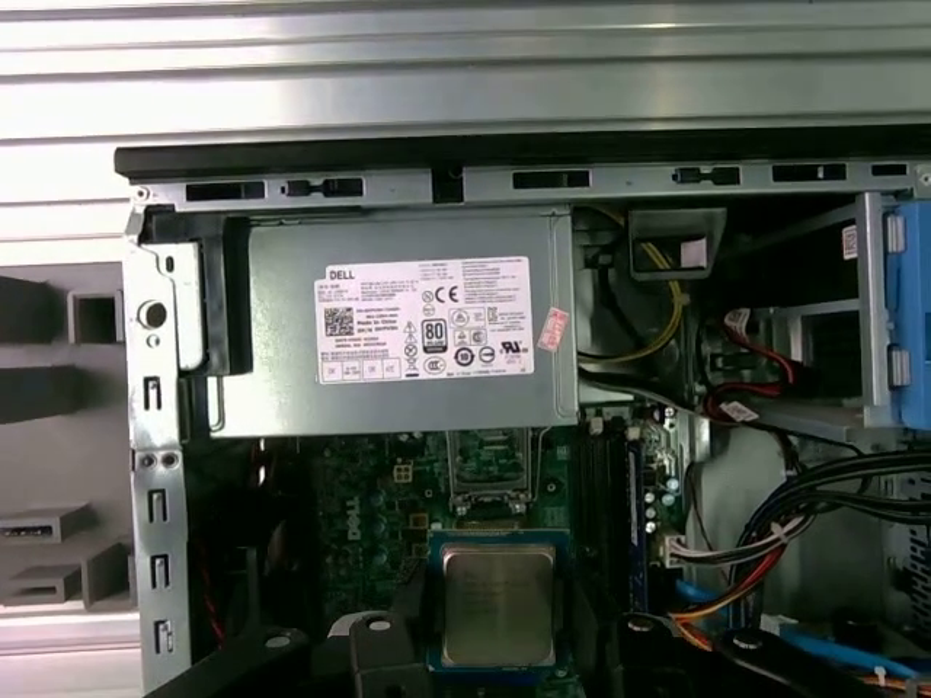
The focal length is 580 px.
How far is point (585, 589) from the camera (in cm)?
12.8
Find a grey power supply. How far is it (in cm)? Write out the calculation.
Pixel: (394, 327)
Endpoints: (252, 327), (569, 315)
Span in pixels = sqrt((569 - 252)**2 + (327 - 315)**2) = 317 px
True span ~ 11.4 cm
Distance = focal length * true span / span in pixels = 580 * 11.4 / 317 = 20.9 cm
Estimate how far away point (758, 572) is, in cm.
30.4
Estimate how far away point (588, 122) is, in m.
0.367
